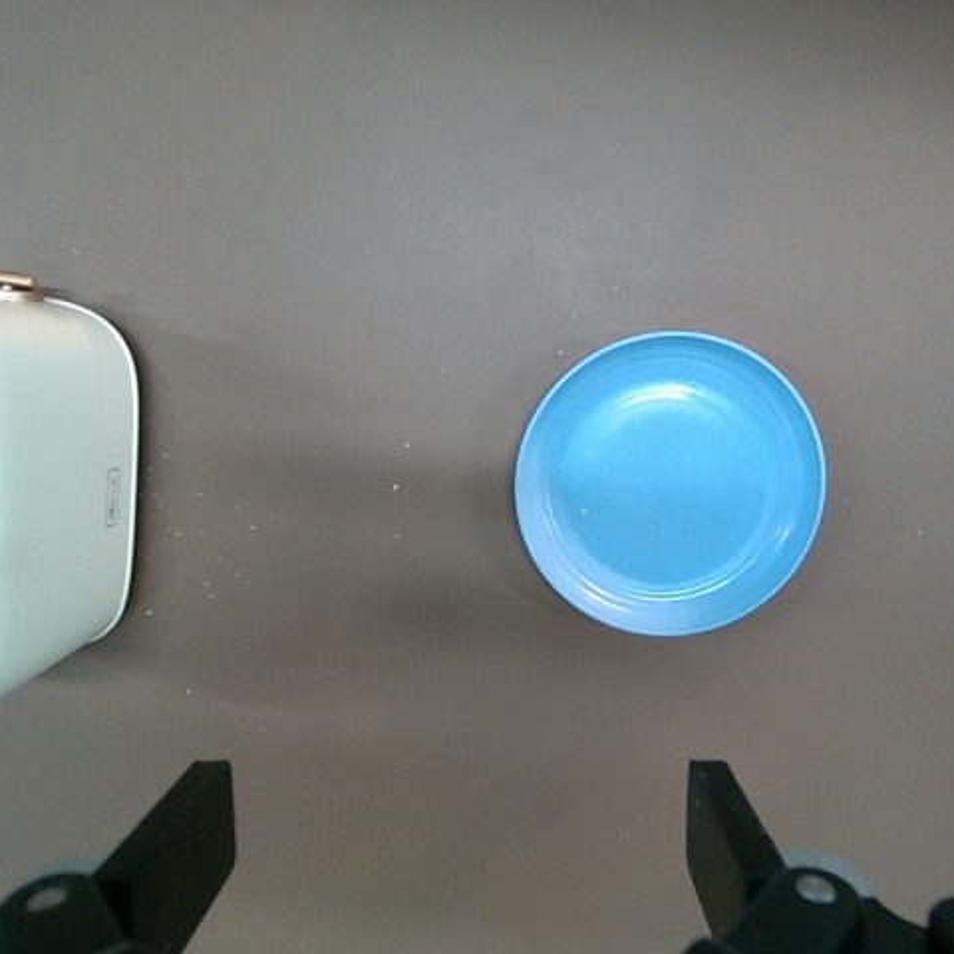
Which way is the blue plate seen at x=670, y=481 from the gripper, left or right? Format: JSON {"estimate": "right"}
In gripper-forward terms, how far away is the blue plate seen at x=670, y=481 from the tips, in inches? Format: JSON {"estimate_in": 13.8}
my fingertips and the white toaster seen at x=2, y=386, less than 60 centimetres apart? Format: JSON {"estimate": true}
